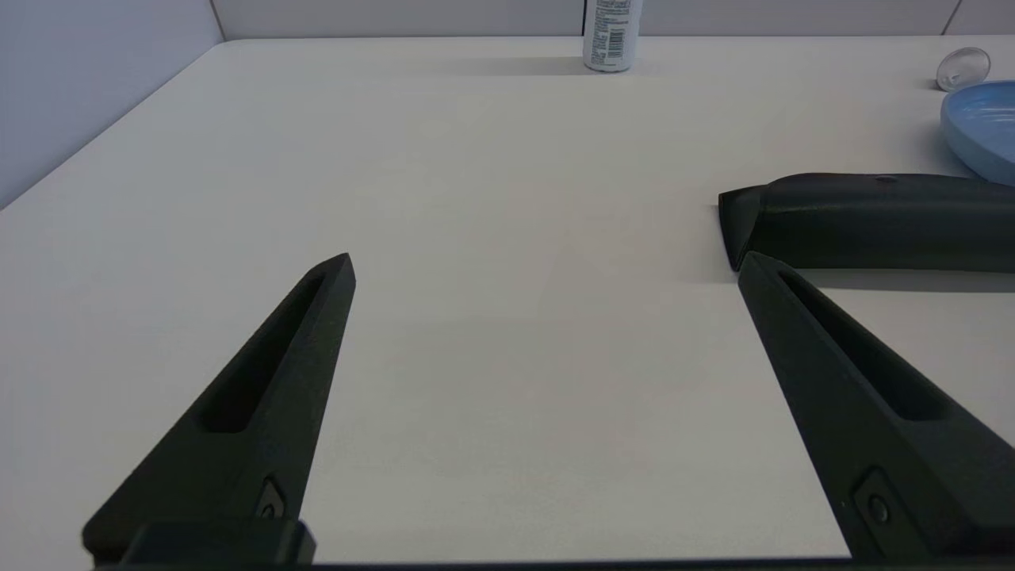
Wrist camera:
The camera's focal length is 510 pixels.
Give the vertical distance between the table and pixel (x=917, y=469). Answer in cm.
Its height is 11.2 centimeters.
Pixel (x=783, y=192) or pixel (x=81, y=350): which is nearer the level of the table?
Pixel (x=81, y=350) is lower.
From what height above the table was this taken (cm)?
It's 17.6 centimeters up.
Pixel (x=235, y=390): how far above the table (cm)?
It's 11.1 centimeters up.
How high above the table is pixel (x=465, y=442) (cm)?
It's 0.0 centimeters up.
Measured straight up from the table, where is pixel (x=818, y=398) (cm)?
Its height is 10.1 centimeters.
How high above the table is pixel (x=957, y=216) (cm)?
It's 3.4 centimeters up.
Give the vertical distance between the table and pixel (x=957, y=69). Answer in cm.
It's 1.7 centimeters up.
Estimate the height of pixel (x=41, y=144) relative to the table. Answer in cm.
Its height is 1.6 centimeters.
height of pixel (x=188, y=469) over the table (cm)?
It's 11.4 centimeters up.
